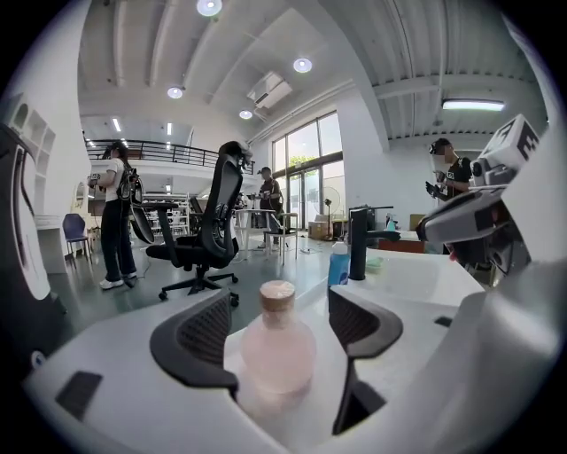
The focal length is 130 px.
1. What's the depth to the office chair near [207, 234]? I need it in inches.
28.9 in
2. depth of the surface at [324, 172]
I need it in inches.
178.2 in
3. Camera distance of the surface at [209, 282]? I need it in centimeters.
95.3 cm
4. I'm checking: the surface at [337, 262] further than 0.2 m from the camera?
yes
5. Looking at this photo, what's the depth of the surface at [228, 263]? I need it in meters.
0.865 m
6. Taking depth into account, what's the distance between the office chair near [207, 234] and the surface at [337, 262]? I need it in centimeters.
73.7 cm
